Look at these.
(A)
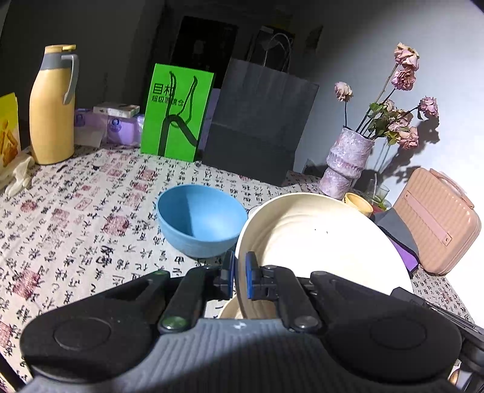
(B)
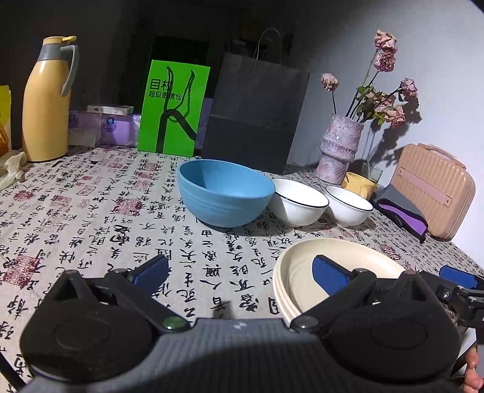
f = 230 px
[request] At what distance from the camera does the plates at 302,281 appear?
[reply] 9.7 inches.
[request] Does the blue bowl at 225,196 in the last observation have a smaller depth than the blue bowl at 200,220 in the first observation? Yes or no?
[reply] Yes.
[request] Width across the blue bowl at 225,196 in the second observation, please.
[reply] 5.0 inches.
